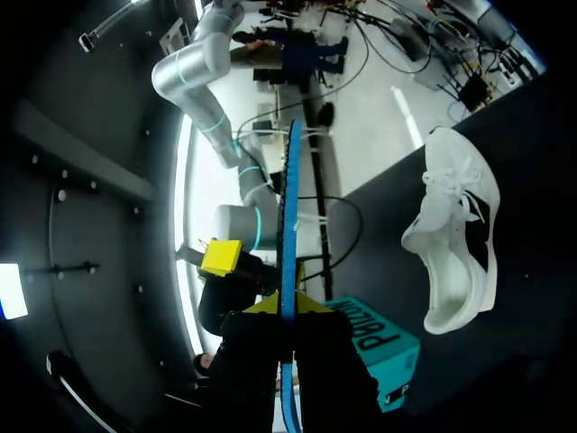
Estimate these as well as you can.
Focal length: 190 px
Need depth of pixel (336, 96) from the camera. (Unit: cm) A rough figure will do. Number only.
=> 229
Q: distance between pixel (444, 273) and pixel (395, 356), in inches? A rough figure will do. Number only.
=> 8
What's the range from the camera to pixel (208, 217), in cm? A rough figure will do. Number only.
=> 311
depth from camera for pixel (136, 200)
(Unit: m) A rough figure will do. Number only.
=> 2.30
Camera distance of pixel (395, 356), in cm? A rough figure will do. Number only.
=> 26
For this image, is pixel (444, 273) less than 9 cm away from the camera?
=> no
